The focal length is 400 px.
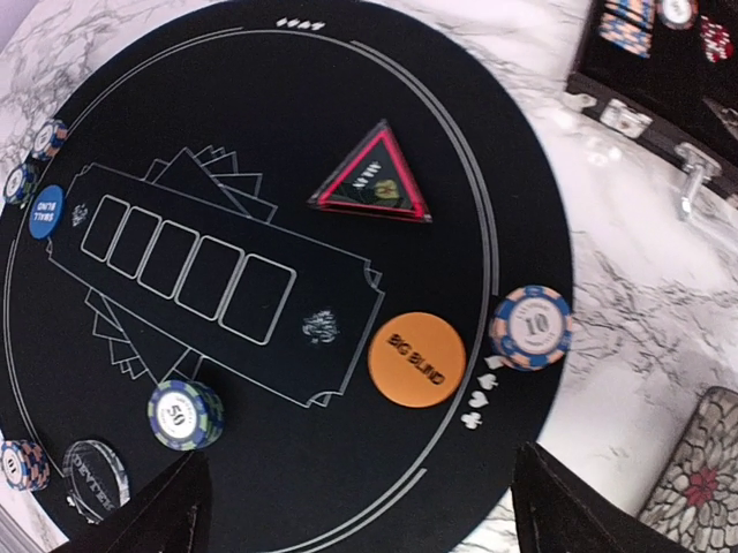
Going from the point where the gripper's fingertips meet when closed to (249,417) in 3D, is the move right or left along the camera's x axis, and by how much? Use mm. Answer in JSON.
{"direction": "left", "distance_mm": 63}

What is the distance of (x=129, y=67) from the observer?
291mm

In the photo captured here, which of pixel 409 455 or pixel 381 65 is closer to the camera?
pixel 409 455

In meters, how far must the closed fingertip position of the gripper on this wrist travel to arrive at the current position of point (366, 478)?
0.11

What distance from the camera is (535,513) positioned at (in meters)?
0.08

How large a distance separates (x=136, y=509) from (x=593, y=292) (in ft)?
0.74

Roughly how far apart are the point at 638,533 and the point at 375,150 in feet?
0.71

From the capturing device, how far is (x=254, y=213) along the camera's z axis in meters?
0.23

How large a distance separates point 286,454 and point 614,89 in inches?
11.19

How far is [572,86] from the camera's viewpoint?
20.2cm

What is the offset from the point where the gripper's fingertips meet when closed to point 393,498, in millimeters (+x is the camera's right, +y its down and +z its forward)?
(17, 67, 94)

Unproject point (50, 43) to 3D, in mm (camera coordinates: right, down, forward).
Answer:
(-403, -300, 346)

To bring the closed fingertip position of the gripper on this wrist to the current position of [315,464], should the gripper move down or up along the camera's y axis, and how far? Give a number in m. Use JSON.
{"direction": "down", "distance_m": 0.051}

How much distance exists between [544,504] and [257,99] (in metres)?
0.28

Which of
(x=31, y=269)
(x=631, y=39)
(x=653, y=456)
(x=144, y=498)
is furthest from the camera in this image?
(x=31, y=269)

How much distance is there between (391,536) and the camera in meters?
0.18

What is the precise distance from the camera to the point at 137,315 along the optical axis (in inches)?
9.13

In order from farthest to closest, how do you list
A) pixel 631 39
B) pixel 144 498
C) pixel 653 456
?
1. pixel 631 39
2. pixel 653 456
3. pixel 144 498

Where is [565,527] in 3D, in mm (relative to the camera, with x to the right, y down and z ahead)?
(44, 54, 65)

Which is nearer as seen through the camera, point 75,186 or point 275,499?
point 275,499

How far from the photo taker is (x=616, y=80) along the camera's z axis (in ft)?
0.62

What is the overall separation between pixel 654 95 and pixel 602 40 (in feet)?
0.17

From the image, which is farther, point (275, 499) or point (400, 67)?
point (400, 67)

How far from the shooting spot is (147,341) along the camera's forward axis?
0.745 ft

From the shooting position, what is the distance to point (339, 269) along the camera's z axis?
21.9cm

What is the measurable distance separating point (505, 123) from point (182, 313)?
0.23 metres

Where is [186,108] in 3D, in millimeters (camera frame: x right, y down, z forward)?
(-131, -125, 264)
